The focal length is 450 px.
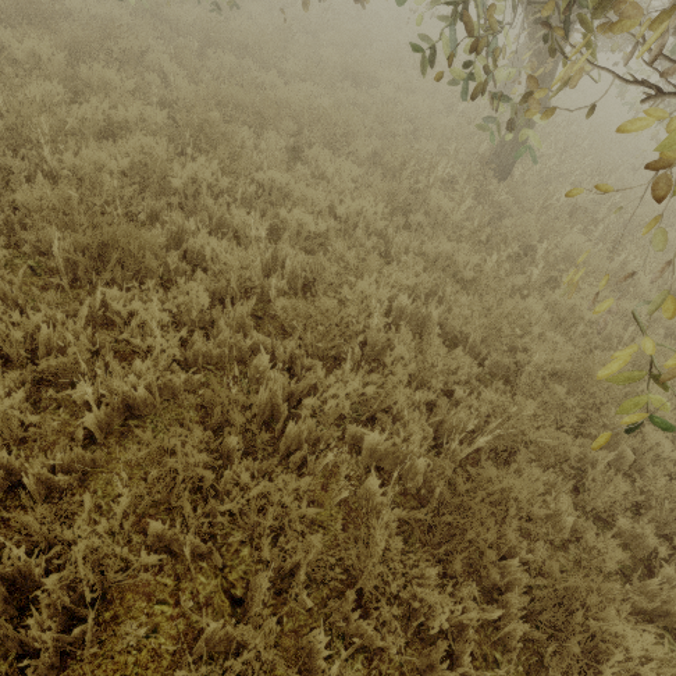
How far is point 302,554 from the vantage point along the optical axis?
2566 mm

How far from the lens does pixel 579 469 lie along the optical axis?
4.09 meters

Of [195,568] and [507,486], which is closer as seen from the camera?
[195,568]

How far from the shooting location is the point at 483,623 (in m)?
2.88

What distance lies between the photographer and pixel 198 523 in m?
2.67

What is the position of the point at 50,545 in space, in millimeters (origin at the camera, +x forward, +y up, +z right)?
(2551, -1213, -1667)

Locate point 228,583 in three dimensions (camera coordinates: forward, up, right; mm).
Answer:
(2654, -1498, -663)

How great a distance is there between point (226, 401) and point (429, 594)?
1783 mm

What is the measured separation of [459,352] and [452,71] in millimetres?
2356

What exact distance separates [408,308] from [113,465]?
10.2 ft

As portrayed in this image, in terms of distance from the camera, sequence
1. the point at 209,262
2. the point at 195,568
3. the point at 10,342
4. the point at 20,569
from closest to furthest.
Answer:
the point at 20,569 → the point at 195,568 → the point at 10,342 → the point at 209,262

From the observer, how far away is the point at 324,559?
260 cm

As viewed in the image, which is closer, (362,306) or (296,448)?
(296,448)

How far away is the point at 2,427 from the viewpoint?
277cm

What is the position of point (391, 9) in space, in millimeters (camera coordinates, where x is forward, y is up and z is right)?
(17899, 12804, 2104)

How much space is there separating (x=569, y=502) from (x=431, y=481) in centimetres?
105

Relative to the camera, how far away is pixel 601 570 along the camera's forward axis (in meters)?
3.39

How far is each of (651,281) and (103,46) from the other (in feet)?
26.5

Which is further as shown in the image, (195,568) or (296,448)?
(296,448)

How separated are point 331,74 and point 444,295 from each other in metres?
6.26

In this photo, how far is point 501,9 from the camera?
3727 mm

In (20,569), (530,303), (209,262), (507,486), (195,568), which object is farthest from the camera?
(530,303)

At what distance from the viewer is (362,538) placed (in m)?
2.77
